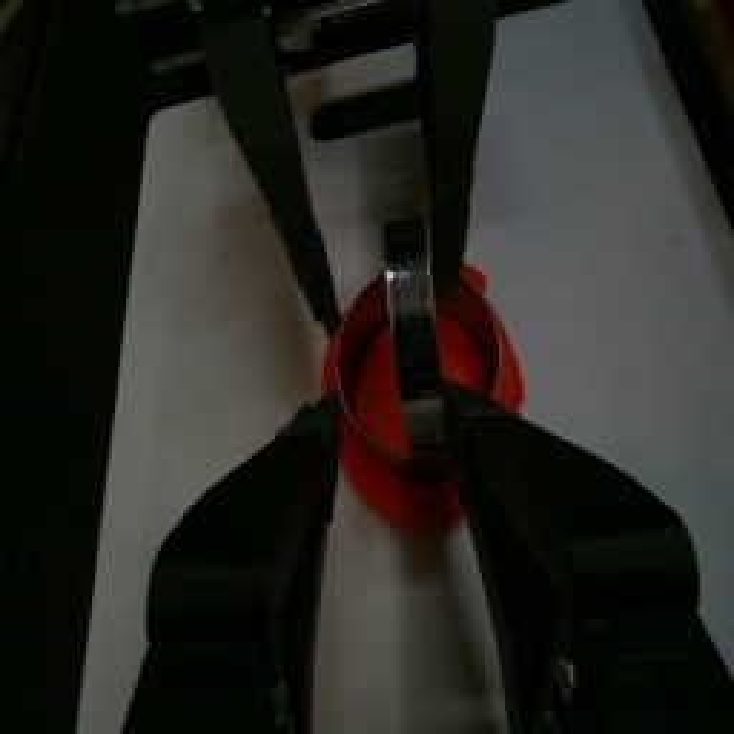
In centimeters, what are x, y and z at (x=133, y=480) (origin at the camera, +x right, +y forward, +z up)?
(-9.5, 18.2, -3.5)

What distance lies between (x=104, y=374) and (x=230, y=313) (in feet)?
0.20

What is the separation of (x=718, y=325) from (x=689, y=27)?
119 millimetres

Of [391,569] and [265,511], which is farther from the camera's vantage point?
[391,569]

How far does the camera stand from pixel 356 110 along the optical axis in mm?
228

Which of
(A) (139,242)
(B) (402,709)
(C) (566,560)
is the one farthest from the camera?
(A) (139,242)

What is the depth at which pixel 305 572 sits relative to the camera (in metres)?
0.11

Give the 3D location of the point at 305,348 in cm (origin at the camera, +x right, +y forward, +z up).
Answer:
(-2.6, 18.9, 0.6)

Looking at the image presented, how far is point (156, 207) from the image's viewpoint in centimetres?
22.5

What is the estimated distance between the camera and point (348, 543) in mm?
162

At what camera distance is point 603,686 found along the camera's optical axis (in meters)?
0.07

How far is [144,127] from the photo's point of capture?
0.24m

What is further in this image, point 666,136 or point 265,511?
point 666,136

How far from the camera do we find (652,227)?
18.3cm

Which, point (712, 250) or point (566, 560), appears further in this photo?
point (712, 250)

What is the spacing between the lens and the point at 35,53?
0.27 meters

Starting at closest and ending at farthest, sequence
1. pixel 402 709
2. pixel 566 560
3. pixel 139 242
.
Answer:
pixel 566 560 < pixel 402 709 < pixel 139 242

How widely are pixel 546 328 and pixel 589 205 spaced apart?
49mm

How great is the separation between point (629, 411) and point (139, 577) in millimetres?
189

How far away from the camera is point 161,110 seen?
9.78 inches

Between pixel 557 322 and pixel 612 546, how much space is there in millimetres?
116

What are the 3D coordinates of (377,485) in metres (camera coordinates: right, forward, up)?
(0.004, 0.154, -0.030)

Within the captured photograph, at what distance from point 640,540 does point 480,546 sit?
0.05m
